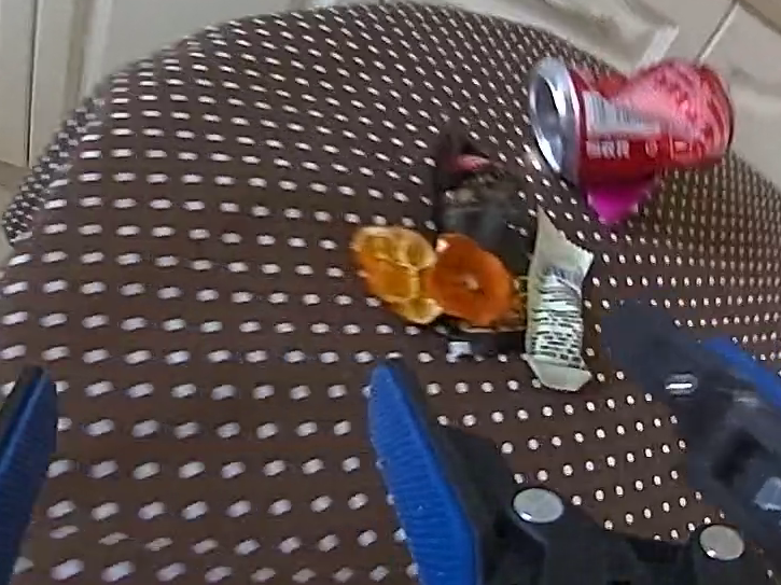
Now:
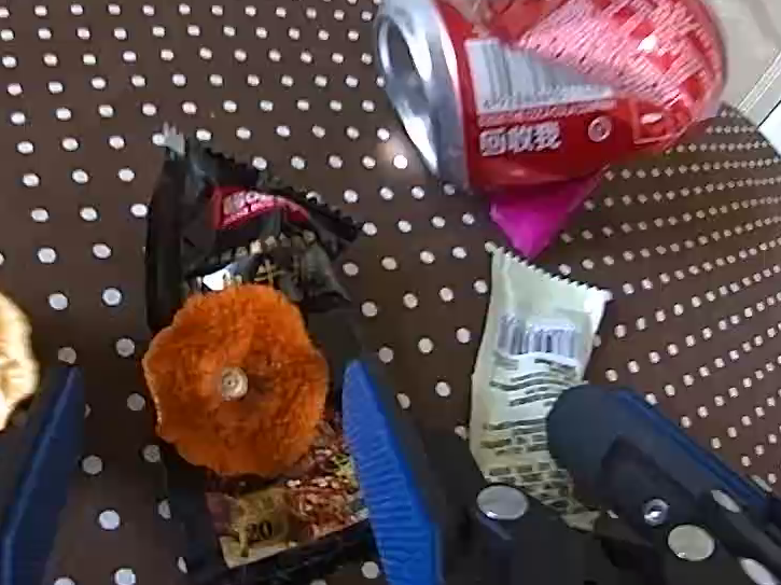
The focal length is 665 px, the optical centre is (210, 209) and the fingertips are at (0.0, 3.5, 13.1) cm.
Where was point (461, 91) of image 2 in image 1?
[579, 119]
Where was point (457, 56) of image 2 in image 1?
[578, 101]
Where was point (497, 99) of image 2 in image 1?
[597, 126]
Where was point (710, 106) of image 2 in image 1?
[718, 147]
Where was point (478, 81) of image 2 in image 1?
[588, 115]
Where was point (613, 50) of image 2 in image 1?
[664, 107]
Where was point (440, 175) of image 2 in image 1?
[560, 173]
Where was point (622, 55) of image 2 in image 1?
[669, 110]
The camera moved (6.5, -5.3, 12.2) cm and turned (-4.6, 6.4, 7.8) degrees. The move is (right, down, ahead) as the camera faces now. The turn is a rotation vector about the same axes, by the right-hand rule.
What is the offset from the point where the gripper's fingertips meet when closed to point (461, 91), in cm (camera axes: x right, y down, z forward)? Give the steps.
Same point in image 1: (579, 119)
Lens distortion: too large to triangulate
Depth ≈ 14.9 cm
Right of the camera ≈ 6.0 cm
Down from the camera ≈ -2.8 cm
From the fingertips = (right, down, depth) - fingertips = (6.0, -2.8, 14.9) - (0.0, 3.5, 13.1) = (6.0, -6.3, 1.8) cm
Between the fingers? no
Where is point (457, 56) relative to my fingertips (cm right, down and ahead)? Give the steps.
Same point in image 1: (578, 101)
Lens distortion: too large to triangulate
Depth ≈ 14.9 cm
Right of the camera ≈ 5.9 cm
Down from the camera ≈ -3.7 cm
From the fingertips = (right, down, depth) - fingertips = (5.9, -3.7, 14.9) - (0.0, 3.5, 13.1) = (5.9, -7.2, 1.8) cm
Between the fingers? no
